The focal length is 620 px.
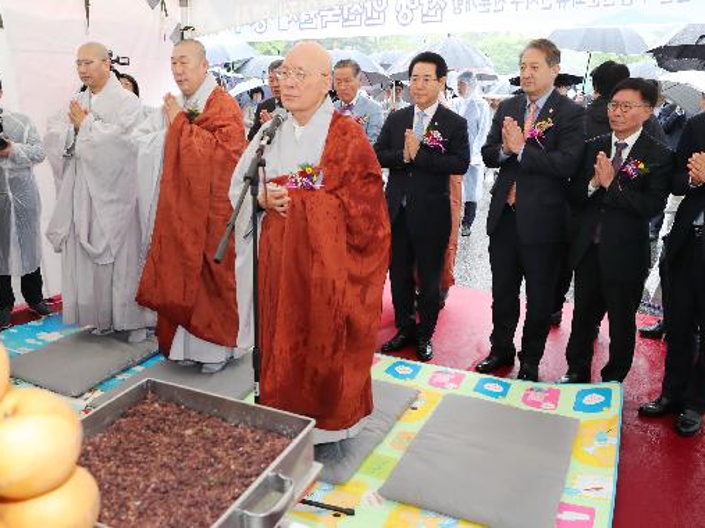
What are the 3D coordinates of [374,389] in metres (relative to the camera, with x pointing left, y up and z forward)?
(-0.13, -0.74, 3.63)

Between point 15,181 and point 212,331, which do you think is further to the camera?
point 15,181

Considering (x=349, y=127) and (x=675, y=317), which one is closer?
(x=349, y=127)

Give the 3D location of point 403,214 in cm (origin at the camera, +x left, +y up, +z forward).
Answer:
(-34, 33, 416)

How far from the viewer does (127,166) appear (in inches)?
157

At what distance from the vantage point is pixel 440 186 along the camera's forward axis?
4035 mm

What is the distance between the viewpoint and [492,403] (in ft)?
11.5

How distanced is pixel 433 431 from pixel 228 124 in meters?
2.04

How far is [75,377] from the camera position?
369 centimetres

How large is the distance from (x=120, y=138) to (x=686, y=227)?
10.8 ft

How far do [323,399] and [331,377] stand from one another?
121mm

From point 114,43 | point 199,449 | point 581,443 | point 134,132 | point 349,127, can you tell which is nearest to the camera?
point 199,449

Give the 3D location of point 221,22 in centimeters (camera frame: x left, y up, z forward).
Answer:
(111, 205, 521)

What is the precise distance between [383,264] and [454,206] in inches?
103

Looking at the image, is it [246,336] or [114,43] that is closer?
[246,336]

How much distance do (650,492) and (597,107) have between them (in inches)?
90.7

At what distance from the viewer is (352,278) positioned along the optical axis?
270 cm

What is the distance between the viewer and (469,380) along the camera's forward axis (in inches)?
151

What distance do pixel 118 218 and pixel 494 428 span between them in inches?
105

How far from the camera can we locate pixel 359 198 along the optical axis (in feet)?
8.79

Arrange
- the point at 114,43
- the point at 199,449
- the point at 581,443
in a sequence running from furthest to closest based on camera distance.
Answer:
the point at 114,43
the point at 581,443
the point at 199,449

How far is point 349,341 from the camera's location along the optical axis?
2740mm

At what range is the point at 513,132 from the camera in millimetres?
3585
